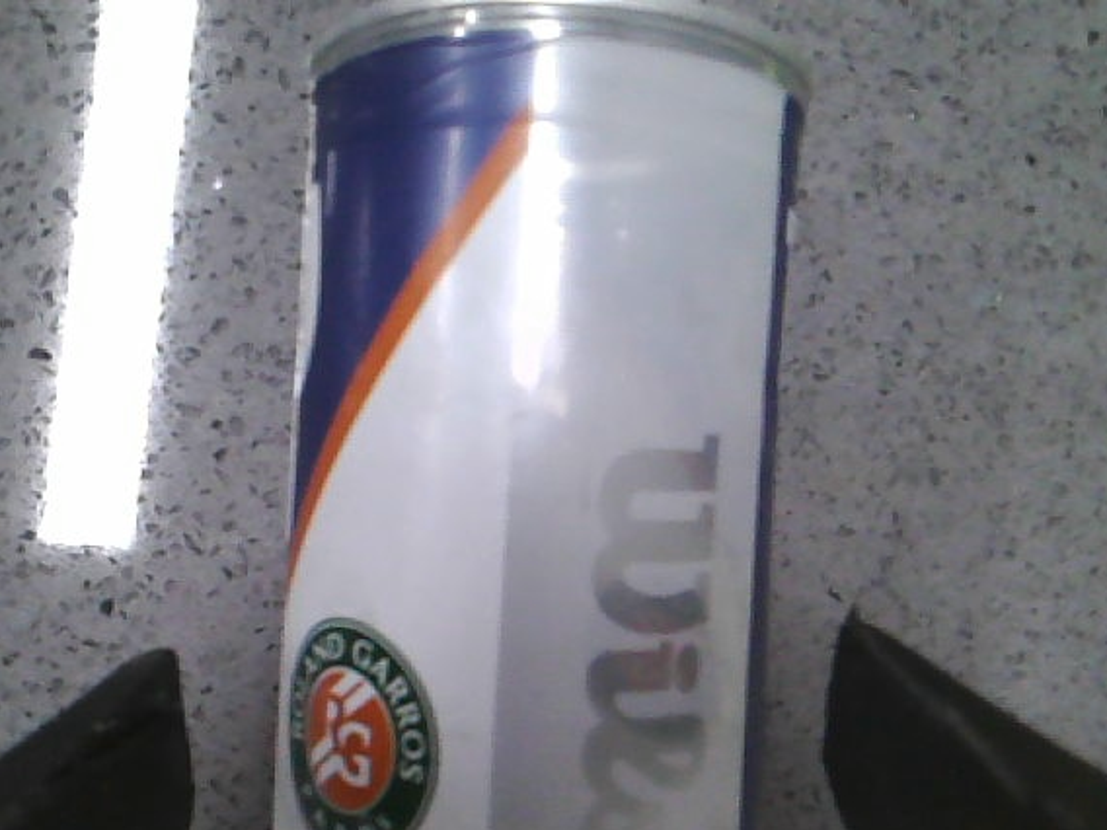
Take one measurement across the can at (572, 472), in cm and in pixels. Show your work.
Physical span ≈ 5.2 cm
Edges: (295, 458), (769, 483)
Span in pixels = √((769 - 295)² + (483 - 458)²) = 475 px
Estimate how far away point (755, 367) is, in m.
0.10
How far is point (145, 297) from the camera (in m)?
0.17
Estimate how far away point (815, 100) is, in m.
0.20
